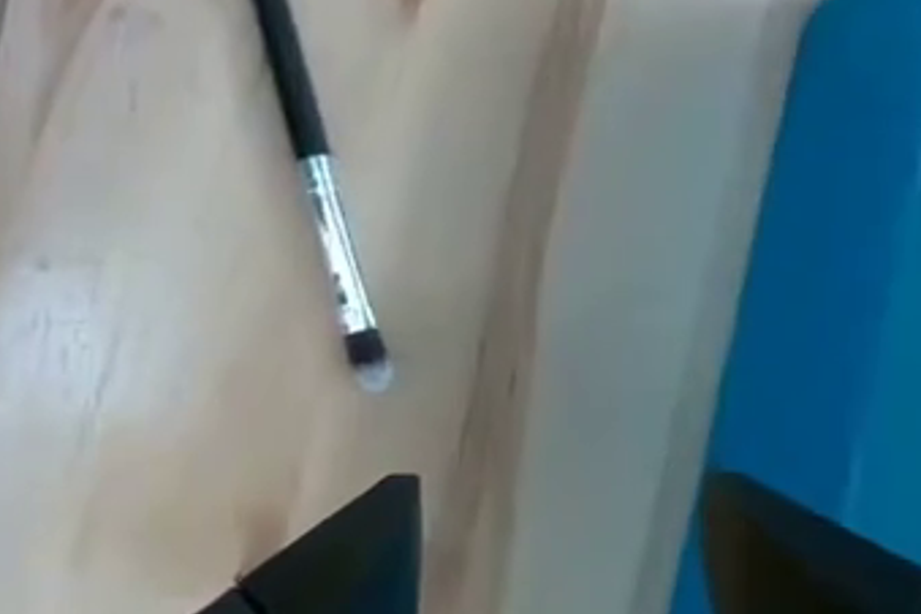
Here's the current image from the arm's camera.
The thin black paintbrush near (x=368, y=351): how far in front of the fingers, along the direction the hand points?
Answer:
0.096 m
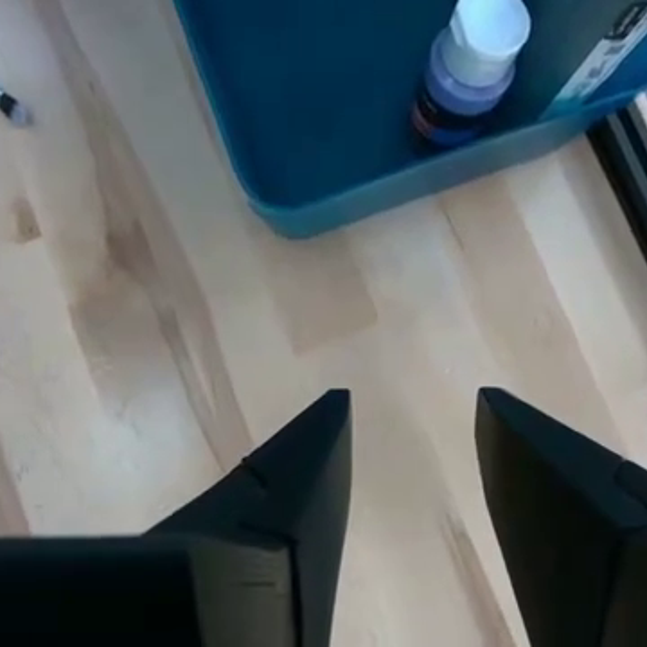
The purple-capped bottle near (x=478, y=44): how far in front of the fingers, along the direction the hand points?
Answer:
0.122 m
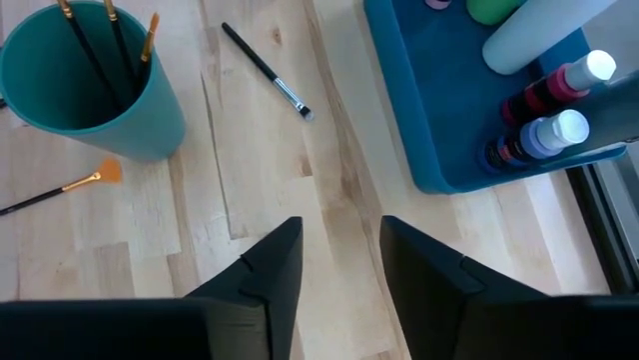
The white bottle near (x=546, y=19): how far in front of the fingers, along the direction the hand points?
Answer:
0.223 m
